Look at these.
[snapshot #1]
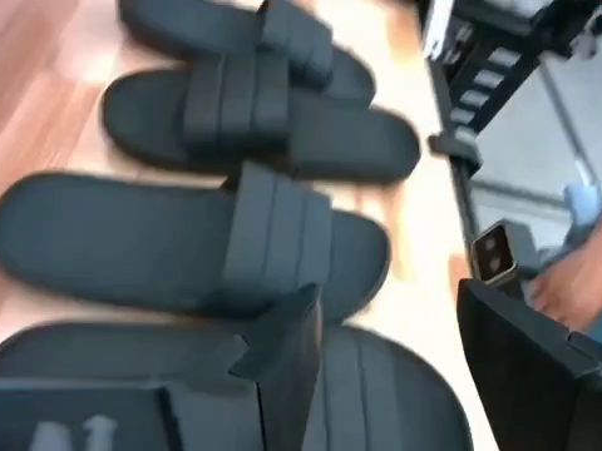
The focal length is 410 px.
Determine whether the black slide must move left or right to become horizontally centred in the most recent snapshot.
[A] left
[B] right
[B] right
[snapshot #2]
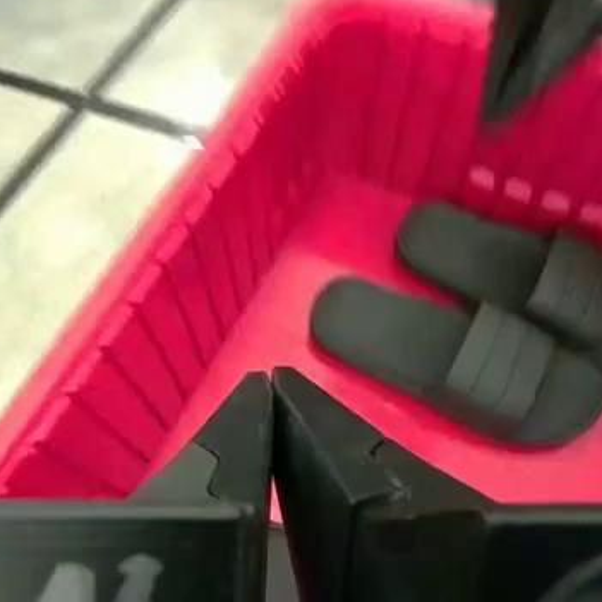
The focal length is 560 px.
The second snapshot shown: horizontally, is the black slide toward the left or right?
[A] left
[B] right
[B] right
